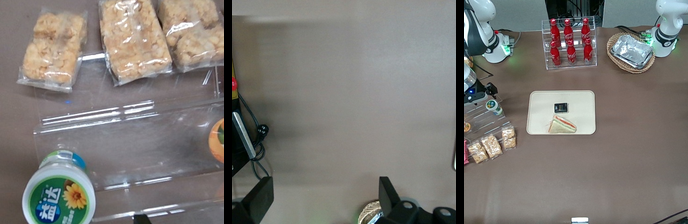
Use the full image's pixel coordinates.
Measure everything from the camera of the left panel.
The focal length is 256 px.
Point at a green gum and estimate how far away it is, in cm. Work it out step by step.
Location: (58, 204)
Edge pixels: (32, 176), (92, 217)
Size in the image = √((92 - 32)² + (217 - 176)²) = 73 px
True size ≈ 5.5 cm
Depth = focal length × true size / size in the image = 256 × 5.5 / 73 = 19.3 cm
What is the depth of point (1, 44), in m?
0.345
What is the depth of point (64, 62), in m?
0.293
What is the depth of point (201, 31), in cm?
30.1
